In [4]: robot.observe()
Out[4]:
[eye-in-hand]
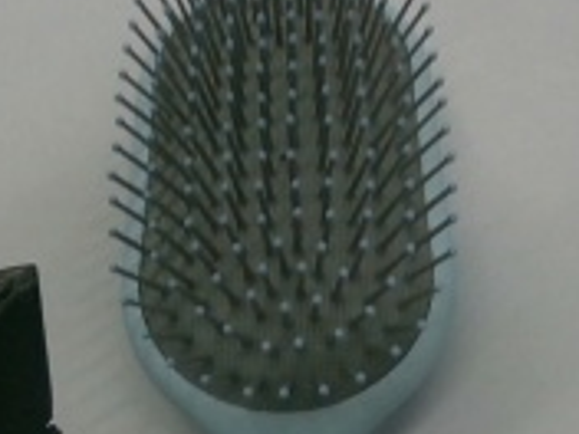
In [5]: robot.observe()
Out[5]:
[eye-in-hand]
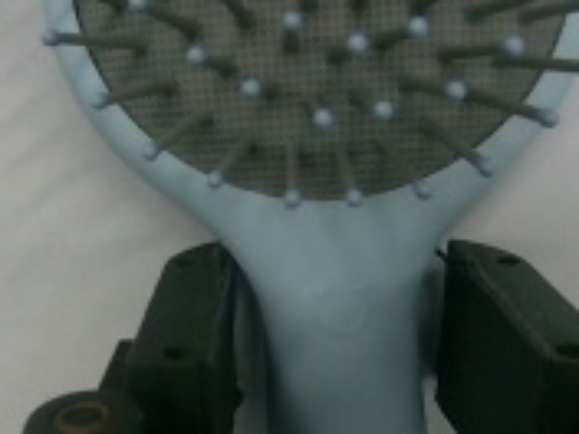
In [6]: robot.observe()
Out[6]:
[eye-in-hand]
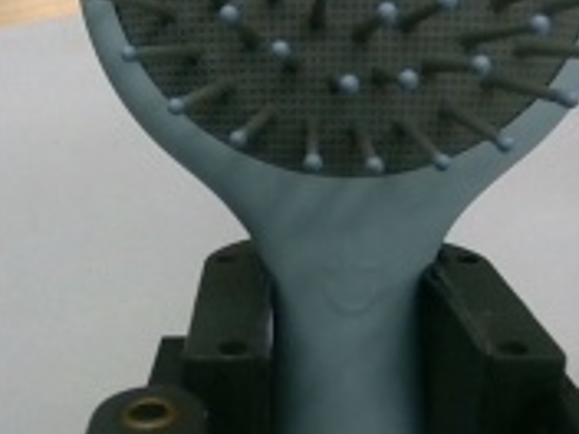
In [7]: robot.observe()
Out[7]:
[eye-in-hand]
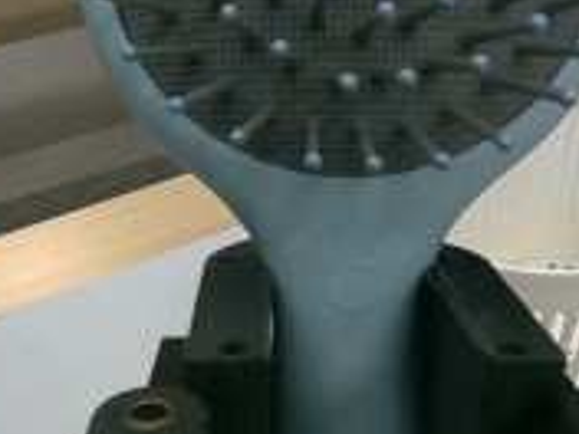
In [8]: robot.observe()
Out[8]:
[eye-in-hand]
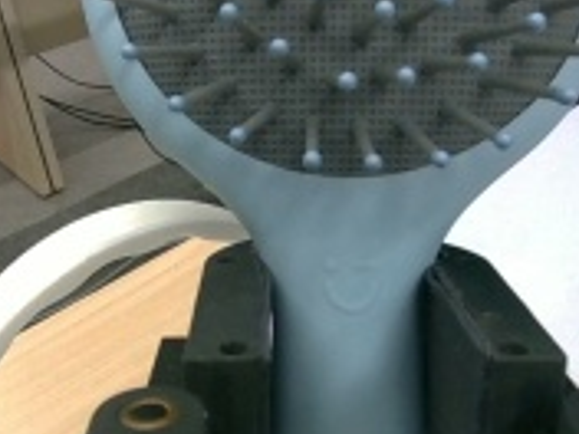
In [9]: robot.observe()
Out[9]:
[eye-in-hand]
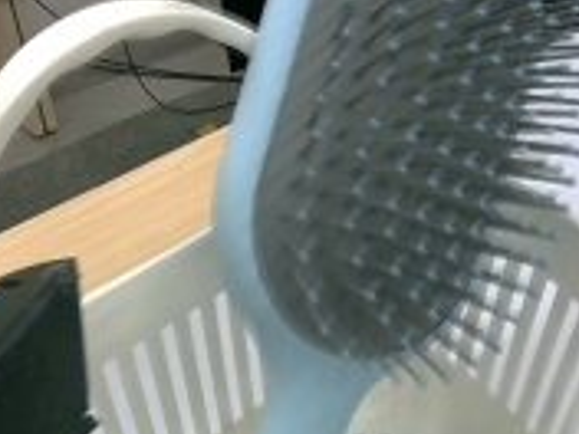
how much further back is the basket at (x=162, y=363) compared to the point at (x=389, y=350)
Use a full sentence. Taking the point at (x=389, y=350) as the reference, the basket at (x=162, y=363) is farther away by 84 millimetres.
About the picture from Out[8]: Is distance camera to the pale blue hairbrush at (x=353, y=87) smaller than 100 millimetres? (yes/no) yes
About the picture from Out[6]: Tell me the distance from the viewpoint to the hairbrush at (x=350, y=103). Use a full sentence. The camera sees the hairbrush at (x=350, y=103) at a depth of 84 millimetres.
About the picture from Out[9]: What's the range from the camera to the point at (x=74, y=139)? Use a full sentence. The point at (x=74, y=139) sits 1731 millimetres from the camera.
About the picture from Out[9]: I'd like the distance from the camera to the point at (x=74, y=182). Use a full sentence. The camera sees the point at (x=74, y=182) at a depth of 1587 millimetres.
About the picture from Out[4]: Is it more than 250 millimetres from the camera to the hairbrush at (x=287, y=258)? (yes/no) no
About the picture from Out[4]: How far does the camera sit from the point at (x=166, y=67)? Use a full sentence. The range from the camera to the point at (x=166, y=67) is 165 millimetres.
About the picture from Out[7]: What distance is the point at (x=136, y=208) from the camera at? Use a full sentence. The point at (x=136, y=208) sits 470 millimetres from the camera.
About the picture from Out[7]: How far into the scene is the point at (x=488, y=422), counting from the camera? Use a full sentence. Relative to the camera, the point at (x=488, y=422) sits at a depth of 76 millimetres.
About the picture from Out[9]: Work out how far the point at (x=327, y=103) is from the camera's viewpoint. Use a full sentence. The distance from the camera to the point at (x=327, y=103) comes out to 89 millimetres.
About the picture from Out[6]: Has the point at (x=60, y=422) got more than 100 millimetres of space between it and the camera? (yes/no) yes
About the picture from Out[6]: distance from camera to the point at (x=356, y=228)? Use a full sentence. The distance between the lens and the point at (x=356, y=228) is 88 millimetres.
